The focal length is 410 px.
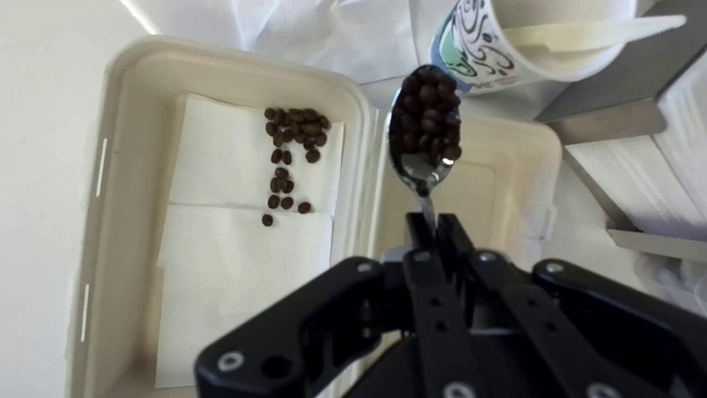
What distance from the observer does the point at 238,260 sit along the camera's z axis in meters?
0.290

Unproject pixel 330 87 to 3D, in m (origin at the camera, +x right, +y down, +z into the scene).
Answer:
(-0.017, -0.074, 0.263)

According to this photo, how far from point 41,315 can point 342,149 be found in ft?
0.748

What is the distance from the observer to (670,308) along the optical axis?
10.2 centimetres

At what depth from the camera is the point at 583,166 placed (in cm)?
33.1

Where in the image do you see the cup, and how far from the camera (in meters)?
(480, 52), 0.232 meters

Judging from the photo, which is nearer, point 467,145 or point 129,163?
point 129,163

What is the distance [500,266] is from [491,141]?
0.687 feet

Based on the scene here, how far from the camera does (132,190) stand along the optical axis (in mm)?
272

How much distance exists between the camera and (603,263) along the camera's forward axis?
0.359 metres

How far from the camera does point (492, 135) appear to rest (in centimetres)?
30.5

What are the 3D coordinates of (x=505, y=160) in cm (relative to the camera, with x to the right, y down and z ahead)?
(12.0, -3.2, 32.6)

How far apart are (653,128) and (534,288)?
19.7cm

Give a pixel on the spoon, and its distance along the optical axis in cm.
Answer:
[422, 168], 17.3 cm

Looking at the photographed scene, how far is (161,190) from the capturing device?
0.279 metres

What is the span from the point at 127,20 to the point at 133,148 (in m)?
0.086

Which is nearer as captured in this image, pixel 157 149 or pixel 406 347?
pixel 406 347

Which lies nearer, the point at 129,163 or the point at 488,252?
the point at 488,252

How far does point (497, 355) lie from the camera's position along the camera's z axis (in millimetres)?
89
